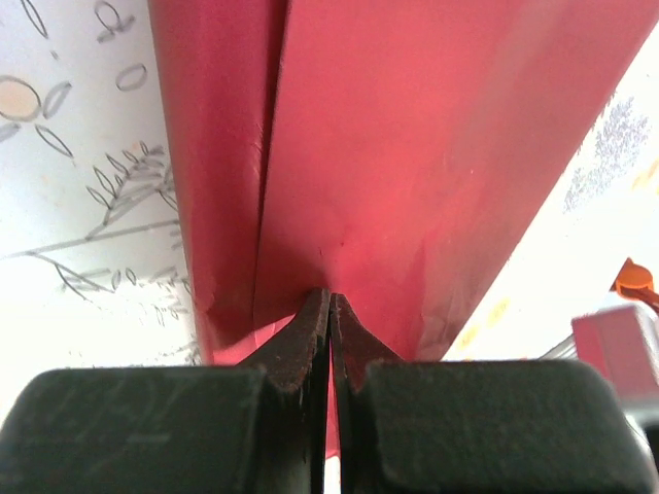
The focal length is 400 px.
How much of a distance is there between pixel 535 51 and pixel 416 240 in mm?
89

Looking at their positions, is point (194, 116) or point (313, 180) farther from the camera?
point (313, 180)

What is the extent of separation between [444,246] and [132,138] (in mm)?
133

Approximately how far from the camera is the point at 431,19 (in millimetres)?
121

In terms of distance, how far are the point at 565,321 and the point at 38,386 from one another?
24.35 inches

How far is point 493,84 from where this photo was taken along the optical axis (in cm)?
15.3

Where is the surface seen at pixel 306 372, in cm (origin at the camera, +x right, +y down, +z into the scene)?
(-0.4, 2.3, 7.5)

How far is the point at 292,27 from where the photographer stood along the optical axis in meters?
0.096

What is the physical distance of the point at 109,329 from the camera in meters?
0.131

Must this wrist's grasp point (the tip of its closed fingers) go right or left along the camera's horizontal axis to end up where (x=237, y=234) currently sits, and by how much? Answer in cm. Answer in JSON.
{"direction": "left", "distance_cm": 2.7}

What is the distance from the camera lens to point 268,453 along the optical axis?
4.1cm

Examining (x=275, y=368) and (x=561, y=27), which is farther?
(x=561, y=27)

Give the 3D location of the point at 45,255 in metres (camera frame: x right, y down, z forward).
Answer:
(-0.076, 0.002, 0.109)

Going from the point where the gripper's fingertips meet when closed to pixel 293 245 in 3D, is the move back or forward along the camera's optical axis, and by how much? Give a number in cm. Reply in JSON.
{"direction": "back", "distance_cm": 2.0}

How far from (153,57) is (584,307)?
2.098 feet

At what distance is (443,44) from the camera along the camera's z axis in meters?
0.128

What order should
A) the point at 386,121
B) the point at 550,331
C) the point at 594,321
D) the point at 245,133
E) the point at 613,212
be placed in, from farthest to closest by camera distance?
the point at 550,331 > the point at 613,212 > the point at 594,321 > the point at 386,121 > the point at 245,133

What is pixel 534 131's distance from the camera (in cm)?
18.7

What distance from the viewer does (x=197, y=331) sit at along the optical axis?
14.8 centimetres

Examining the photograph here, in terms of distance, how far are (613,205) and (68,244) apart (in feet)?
1.610

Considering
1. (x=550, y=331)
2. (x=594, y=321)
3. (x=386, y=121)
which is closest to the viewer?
(x=386, y=121)

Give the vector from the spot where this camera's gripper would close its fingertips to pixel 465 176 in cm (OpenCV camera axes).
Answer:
(5.8, -4.9, 1.9)

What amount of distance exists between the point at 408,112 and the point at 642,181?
1.507ft

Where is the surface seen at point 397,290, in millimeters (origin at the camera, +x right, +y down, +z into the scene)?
(32, 19, 176)

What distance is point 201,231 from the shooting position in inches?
4.40

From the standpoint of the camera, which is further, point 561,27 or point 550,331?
point 550,331

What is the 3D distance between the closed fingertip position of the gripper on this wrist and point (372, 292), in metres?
0.024
